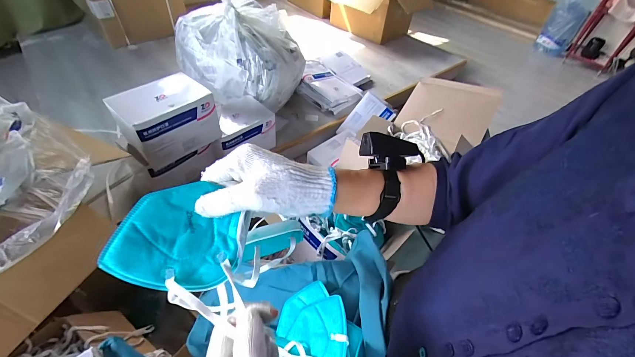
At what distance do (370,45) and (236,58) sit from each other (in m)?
1.24

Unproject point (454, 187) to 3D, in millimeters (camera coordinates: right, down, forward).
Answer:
(163, 11, 343)

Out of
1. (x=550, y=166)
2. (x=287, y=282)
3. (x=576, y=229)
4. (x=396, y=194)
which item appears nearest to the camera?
(x=576, y=229)

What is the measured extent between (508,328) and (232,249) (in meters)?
0.24

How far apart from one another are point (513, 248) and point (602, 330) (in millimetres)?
79

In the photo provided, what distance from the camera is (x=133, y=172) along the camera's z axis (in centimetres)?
106.7

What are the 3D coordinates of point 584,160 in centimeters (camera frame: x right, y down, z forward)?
(19.4, -1.3, 20.9)

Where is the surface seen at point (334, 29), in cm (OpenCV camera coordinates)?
(12.1, -107.6, 207.1)

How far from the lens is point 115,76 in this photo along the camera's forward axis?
1.43 m

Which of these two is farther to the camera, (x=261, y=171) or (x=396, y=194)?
(x=396, y=194)

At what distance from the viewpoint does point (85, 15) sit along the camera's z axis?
68.34 inches

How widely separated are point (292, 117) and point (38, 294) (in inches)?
42.32

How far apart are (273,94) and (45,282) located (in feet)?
3.05

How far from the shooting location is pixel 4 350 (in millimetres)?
438

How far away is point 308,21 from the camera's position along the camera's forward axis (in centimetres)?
203.2

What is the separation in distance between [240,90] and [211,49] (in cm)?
17.8

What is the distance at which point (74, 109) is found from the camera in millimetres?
1322

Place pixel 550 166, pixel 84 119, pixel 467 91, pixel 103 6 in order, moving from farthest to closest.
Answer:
pixel 103 6
pixel 84 119
pixel 467 91
pixel 550 166

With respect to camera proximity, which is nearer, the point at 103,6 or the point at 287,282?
the point at 287,282

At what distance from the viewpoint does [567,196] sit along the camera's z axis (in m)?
0.21

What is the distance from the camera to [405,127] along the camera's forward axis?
89.8cm

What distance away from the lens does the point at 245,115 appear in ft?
3.71
